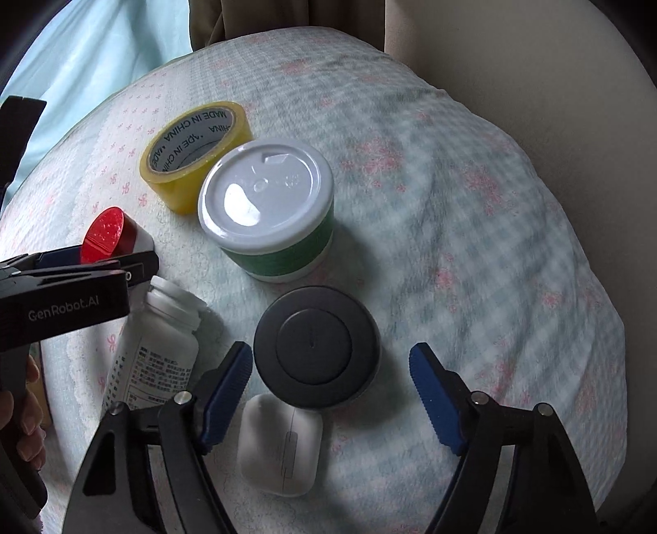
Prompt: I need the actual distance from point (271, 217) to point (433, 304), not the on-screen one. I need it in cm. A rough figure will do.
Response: The distance is about 10 cm.

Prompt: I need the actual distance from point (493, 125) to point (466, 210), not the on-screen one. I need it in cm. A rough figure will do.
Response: The distance is about 19 cm.

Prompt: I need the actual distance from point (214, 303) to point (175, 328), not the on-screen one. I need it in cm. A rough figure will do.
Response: The distance is about 4 cm.

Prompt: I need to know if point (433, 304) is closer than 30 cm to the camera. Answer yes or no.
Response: yes

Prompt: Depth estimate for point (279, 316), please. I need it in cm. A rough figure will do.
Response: It's about 10 cm away.

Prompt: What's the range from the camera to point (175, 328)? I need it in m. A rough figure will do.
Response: Approximately 0.11 m.

